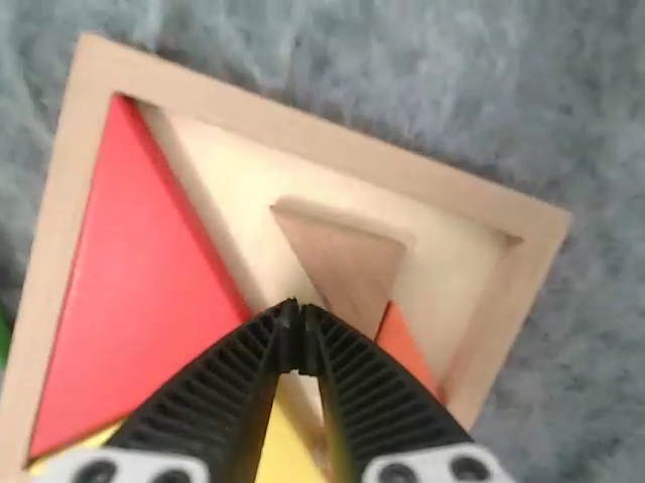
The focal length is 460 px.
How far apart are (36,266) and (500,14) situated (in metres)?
0.127

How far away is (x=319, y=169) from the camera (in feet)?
0.379

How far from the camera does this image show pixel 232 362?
0.099 meters

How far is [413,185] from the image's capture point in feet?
0.365

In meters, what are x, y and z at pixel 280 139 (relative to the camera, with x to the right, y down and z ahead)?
(-0.009, -0.023, 0.107)

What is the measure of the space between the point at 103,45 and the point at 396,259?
0.276 feet

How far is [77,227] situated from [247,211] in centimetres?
4.0

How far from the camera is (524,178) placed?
0.390 ft

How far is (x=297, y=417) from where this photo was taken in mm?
129

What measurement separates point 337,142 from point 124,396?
0.085 m

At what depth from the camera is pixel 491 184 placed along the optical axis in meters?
0.112

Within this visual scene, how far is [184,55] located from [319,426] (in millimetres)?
105

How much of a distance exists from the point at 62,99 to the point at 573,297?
0.467 feet

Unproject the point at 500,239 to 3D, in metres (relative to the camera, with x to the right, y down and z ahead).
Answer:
(0.048, 0.001, 0.121)

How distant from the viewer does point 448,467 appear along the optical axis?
0.242 feet

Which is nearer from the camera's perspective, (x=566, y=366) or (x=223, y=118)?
(x=223, y=118)

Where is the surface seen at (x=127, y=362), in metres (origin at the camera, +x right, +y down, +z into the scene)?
(-0.049, 0.032, 0.118)

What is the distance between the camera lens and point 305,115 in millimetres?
106

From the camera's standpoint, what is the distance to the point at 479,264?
123 millimetres
